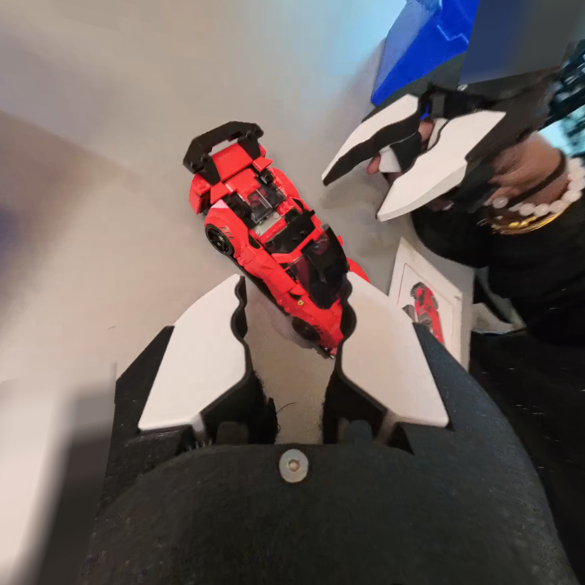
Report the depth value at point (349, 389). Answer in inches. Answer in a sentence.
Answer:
From the viewpoint of this photo, point (349, 389) is 2.7 inches away.
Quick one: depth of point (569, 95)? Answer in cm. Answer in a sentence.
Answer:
From where the picture was taken, point (569, 95) is about 213.4 centimetres away.
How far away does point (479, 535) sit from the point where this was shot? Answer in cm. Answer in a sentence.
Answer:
Point (479, 535) lies at roughly 4.0 centimetres from the camera.
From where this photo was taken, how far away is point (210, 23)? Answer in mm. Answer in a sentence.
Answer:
The distance from the camera to point (210, 23) is 226 millimetres.
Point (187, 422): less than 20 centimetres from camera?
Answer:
yep
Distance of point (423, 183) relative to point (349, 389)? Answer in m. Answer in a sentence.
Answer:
A straight line from point (349, 389) to point (423, 183) would be 0.140 metres long.
